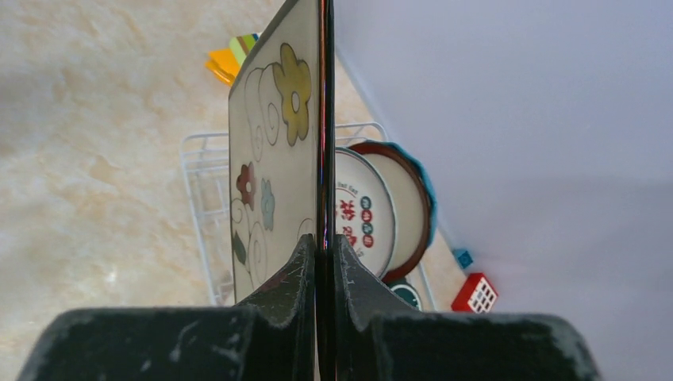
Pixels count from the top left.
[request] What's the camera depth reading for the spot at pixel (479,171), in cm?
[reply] 62.5 centimeters.
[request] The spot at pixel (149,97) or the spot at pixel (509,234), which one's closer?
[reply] It's the spot at pixel (149,97).
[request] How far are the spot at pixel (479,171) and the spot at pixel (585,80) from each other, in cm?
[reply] Roughly 21.5 centimeters.
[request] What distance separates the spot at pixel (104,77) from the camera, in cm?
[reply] Looks like 45.9 centimeters.
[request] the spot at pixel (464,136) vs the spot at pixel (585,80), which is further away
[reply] The spot at pixel (464,136) is further.
